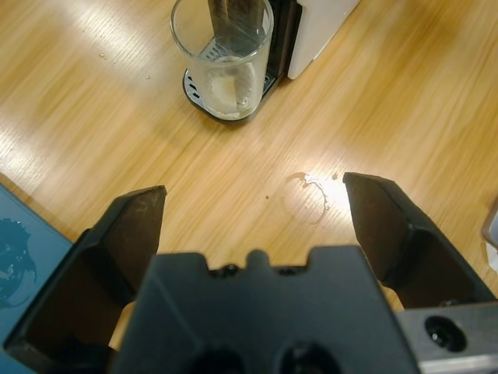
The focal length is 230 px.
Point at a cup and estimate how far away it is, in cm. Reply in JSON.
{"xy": [222, 35], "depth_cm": 23.3}
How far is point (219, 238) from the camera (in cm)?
24.6
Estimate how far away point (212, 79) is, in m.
0.177
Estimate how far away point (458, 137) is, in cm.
26.9
